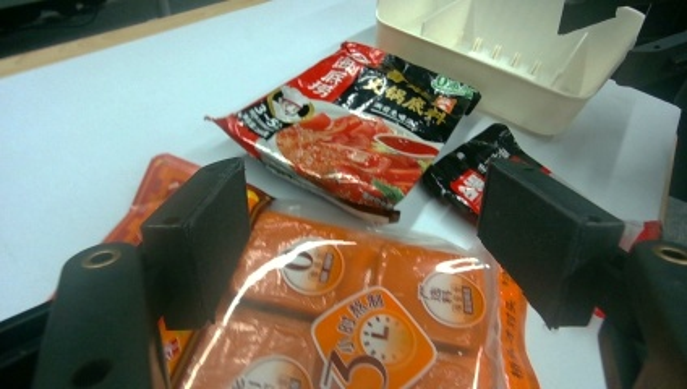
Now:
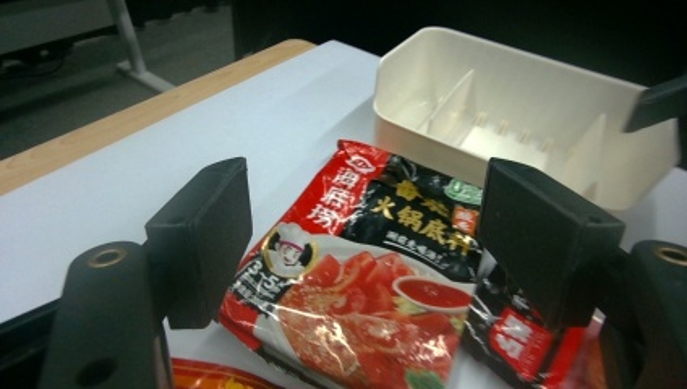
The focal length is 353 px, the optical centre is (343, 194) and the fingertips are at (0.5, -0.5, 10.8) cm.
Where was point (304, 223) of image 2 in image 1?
[305, 90]
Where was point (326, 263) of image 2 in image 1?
[319, 118]
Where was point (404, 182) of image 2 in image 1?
[394, 70]
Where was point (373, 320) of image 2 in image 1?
[352, 150]
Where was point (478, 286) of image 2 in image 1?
[448, 153]
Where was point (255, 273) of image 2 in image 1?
[260, 112]
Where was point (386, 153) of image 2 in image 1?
[384, 53]
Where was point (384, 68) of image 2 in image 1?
out of view
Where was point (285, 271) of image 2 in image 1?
[285, 118]
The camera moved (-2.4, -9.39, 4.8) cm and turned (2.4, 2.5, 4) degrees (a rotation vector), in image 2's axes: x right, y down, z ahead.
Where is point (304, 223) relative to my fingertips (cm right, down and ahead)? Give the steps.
In image 1: (305, 90)
Lens distortion: small
Without the rotation = (305, 90) rotated by (-2.4, -2.5, -4) degrees = (283, 109)
Disparity in y = 109 - 223 = -114 px
Pixels from centre = 109 - 194 = -85 px
Depth = (focal length * move down - pixels from centre * move ahead) / disparity = (353 * (-9.39) - (-85) * 4.8) / (-114) = (-3314.67 - (-408)) / (-114) = -2906.67 / (-114) = 25.5 cm
Right of the camera = (x - centre x) * depth / focal length = (304 - 343) * 25.5 / 353 = -2.8 cm
Down from the camera = (y - centre y) * depth / focal length = (223 - 194) * 25.5 / 353 = 2.1 cm
From the fingertips = (right, down, depth) - fingertips = (-2.8, 2.1, 25.5) - (0.5, -0.5, 10.8) = (-3.3, 2.6, 14.7) cm
If I closed now, would that point be between the fingertips? no
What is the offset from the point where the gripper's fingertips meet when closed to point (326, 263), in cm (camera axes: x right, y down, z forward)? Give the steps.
In image 1: (319, 118)
Lens distortion: small
Without the rotation = (319, 118) rotated by (-2.4, -2.5, -4) degrees = (299, 135)
Disparity in y = 135 - 263 = -128 px
Pixels from centre = 135 - 194 = -59 px
Depth = (focal length * move down - pixels from centre * move ahead) / disparity = (353 * (-9.39) - (-59) * 4.8) / (-128) = (-3314.67 - (-283.2)) / (-128) = -3031.47 / (-128) = 23.7 cm
Right of the camera = (x - centre x) * depth / focal length = (326 - 343) * 23.7 / 353 = -1.1 cm
Down from the camera = (y - centre y) * depth / focal length = (263 - 194) * 23.7 / 353 = 4.6 cm
From the fingertips = (right, down, depth) - fingertips = (-1.1, 4.6, 23.7) - (0.5, -0.5, 10.8) = (-1.6, 5.1, 12.9) cm
If I closed now, would that point be between the fingertips? no
